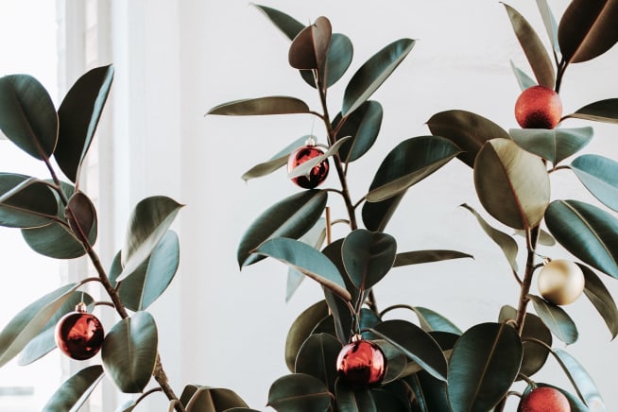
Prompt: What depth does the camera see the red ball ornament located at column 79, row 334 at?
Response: ~1.22 metres

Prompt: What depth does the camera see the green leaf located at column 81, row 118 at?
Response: ~1.25 metres

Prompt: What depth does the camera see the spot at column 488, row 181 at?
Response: ~1.18 metres

